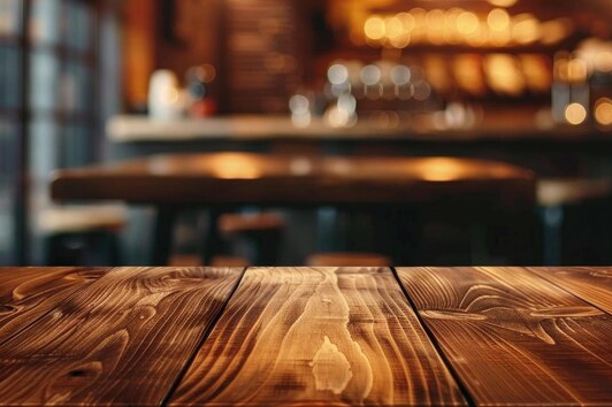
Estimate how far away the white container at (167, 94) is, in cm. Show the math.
Edge pixels: (167, 69), (167, 120)
Actual span ~ 32.6 cm
Apparent span = 120 - 69 = 51 px
Focal length ~ 790 px
Depth = focal length * actual span / apparent span = 790 * 32.6 / 51 = 505.0 cm
